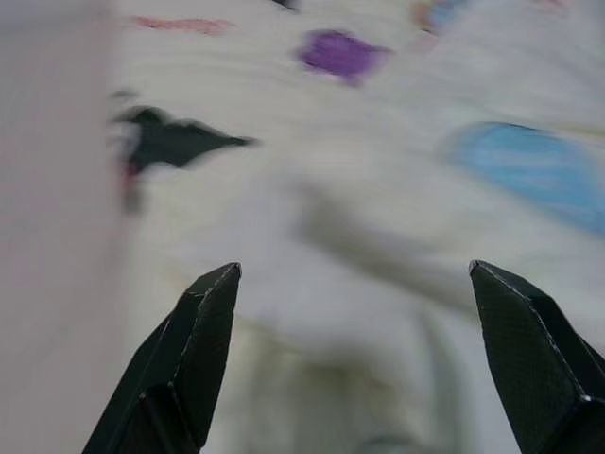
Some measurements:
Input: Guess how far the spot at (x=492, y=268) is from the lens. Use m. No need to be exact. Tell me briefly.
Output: Approximately 0.10m.
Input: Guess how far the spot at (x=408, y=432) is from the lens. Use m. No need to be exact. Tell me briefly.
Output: Approximately 0.18m.
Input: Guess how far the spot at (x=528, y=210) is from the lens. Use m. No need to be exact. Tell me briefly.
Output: Approximately 0.17m.
